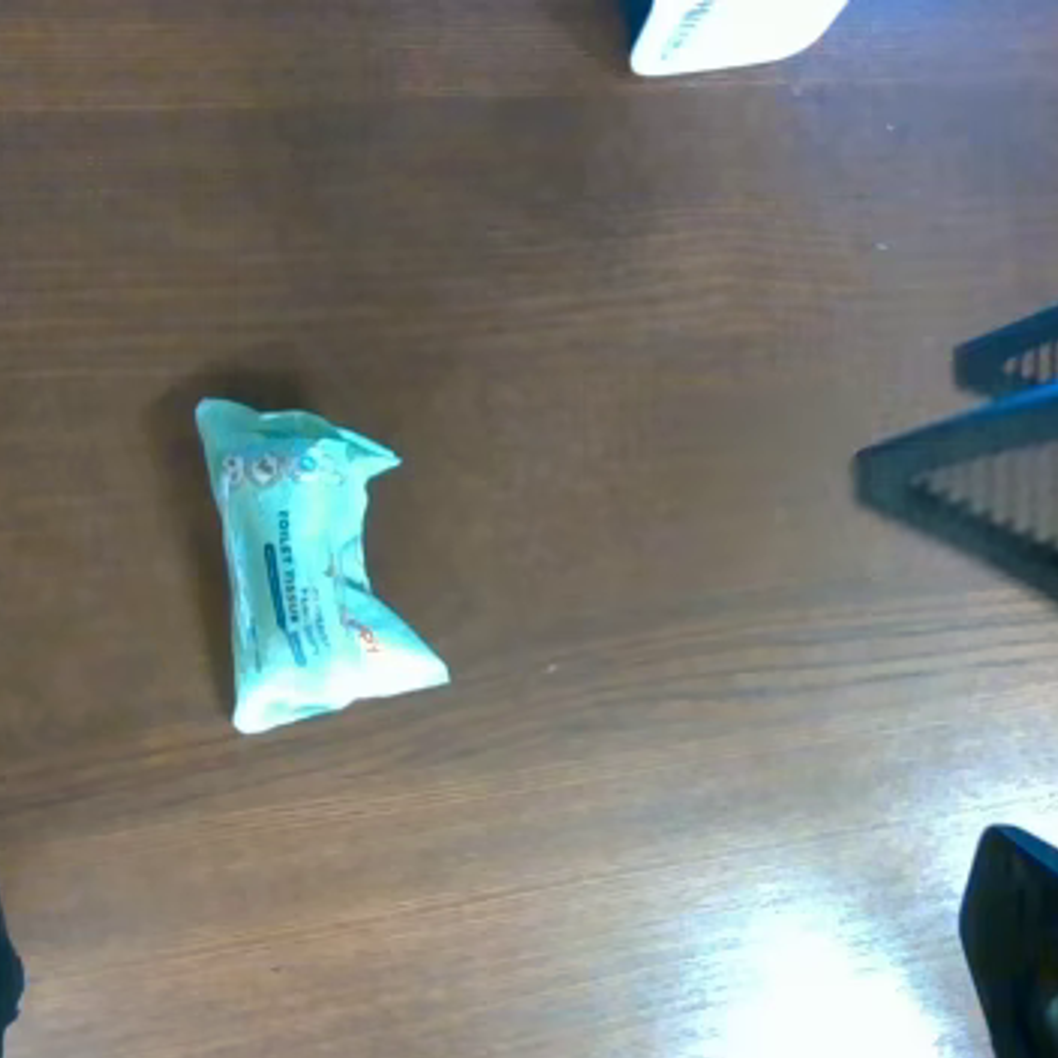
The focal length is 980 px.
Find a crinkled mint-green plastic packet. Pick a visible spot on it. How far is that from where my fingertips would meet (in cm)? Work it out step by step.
Where the fingertips would meet: pixel (480, 887), depth ≈ 9.5 cm
Crinkled mint-green plastic packet: pixel (329, 650), depth ≈ 35.5 cm
Ahead = object depth - fingertip depth = 35.5 - 9.5 = 26.0 cm
Right of the fingertips ≈ -5.8 cm
Down from the fingertips ≈ 0.6 cm
Distance = √(ahead² + right² + down²) = √(26.0² + (-5.8)² + 0.6²) = 26.6 cm
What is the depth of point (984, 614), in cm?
46.2
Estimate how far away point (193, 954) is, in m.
0.390
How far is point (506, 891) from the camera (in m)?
0.417
